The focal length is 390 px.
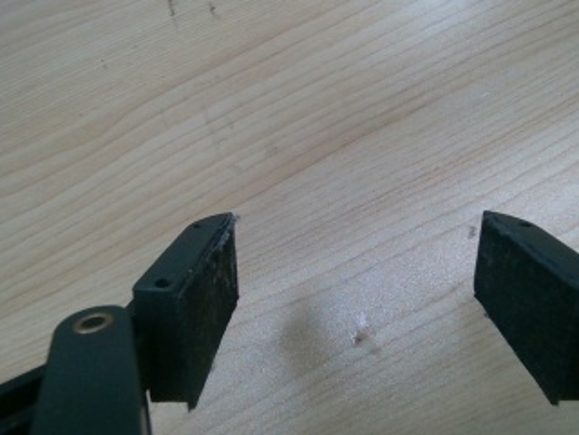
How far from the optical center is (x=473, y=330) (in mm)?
115

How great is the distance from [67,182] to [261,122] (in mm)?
92

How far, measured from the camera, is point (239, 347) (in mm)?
132

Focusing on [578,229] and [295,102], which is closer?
[578,229]

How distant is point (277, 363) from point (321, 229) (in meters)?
0.048

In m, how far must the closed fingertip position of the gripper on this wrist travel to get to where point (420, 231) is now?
0.033

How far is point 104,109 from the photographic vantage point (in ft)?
0.647

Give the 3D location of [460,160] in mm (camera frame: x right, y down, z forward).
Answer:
(62, -21, 138)

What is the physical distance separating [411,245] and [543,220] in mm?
43

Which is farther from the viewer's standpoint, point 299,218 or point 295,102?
point 295,102

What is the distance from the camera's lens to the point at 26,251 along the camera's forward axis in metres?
0.172

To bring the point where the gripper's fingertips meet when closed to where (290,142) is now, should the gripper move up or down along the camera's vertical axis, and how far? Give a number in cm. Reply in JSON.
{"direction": "up", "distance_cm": 3.8}

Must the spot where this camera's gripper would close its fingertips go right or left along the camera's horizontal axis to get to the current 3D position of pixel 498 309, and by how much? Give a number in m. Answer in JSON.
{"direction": "right", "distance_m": 0.031}

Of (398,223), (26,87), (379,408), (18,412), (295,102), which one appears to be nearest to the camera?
(18,412)

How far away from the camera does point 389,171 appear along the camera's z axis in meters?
0.144

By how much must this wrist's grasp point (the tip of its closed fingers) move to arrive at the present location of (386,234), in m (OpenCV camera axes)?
(0.016, -0.001, 0.022)

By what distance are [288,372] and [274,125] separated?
9.7 centimetres

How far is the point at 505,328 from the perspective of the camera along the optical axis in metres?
0.084

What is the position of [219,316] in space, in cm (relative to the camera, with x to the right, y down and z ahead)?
(-1.5, 2.2, 8.9)

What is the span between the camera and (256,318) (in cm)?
13.4

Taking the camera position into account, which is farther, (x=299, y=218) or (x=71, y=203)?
(x=71, y=203)

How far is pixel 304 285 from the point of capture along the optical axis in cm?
13.4

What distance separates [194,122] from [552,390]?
161 millimetres

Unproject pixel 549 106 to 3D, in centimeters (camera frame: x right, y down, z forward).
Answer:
(9.6, -4.1, 13.7)

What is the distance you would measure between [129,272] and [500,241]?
130 millimetres

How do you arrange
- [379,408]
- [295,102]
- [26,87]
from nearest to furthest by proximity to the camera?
[379,408] < [295,102] < [26,87]

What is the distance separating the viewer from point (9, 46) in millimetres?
240
